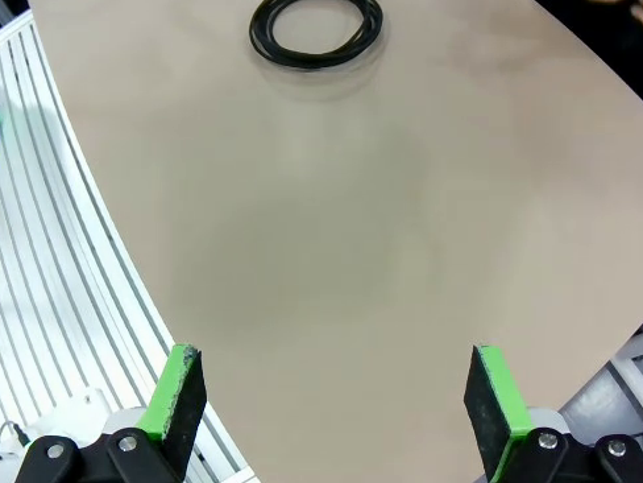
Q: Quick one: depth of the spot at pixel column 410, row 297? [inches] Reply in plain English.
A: The spot at pixel column 410, row 297 appears at a camera distance of 16.5 inches.
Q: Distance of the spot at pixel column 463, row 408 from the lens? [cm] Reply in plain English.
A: The spot at pixel column 463, row 408 lies at roughly 38.0 centimetres from the camera.
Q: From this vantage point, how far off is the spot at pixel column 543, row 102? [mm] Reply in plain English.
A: The spot at pixel column 543, row 102 has a depth from the camera of 485 millimetres.
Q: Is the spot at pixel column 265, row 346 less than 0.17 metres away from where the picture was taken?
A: no
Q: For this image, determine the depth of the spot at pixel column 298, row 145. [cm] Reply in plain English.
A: The range from the camera to the spot at pixel column 298, row 145 is 47.7 centimetres.
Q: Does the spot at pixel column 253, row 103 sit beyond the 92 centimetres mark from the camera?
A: no
